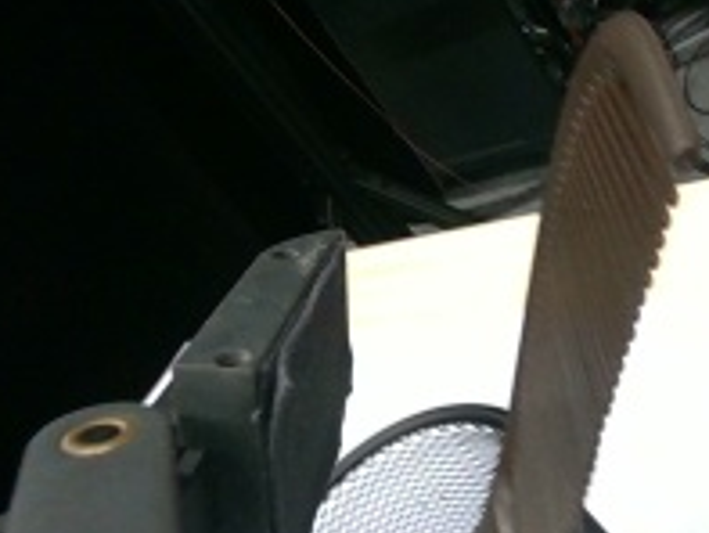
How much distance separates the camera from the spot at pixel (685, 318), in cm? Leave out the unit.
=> 30.0
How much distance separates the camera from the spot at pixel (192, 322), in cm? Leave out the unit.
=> 148.8
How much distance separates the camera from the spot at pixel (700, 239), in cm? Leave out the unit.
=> 34.9
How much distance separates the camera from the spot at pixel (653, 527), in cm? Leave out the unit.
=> 24.7
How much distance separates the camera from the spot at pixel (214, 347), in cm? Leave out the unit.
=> 7.8
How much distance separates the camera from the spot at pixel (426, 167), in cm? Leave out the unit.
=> 160.8
